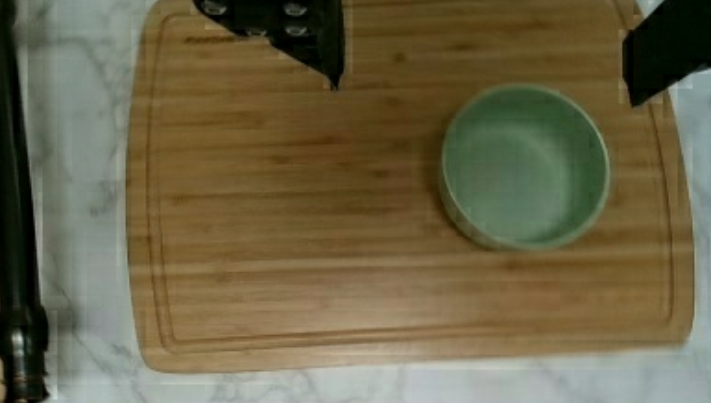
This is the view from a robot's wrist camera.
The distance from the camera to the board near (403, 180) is 17.1 in.
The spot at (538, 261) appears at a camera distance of 16.8 in.
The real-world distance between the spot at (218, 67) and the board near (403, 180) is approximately 6.6 in.
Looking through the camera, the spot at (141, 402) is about 16.2 in away.
